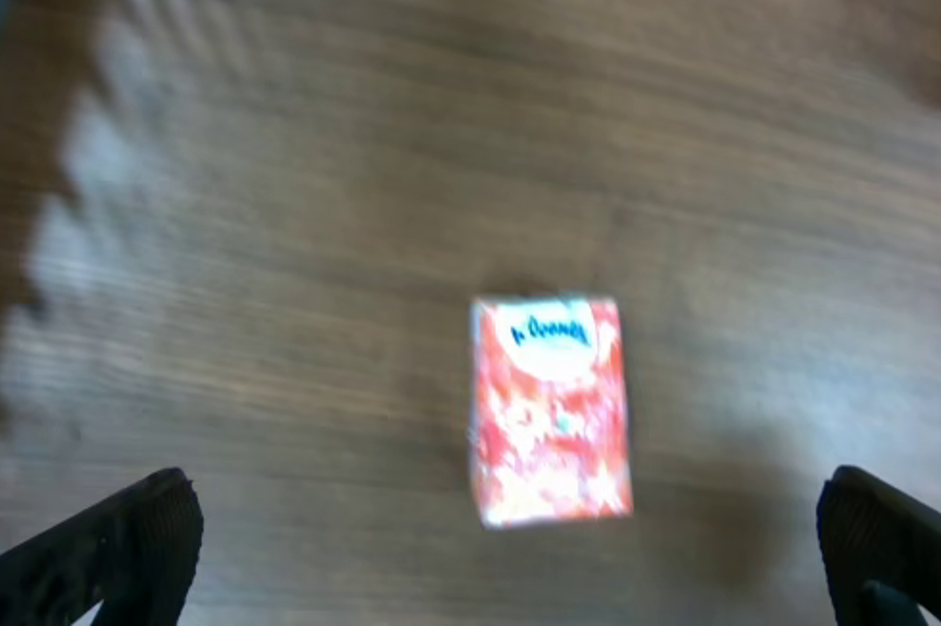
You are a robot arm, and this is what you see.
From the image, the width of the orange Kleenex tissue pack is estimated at 2.1 in.
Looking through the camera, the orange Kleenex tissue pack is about 8.2 in away.
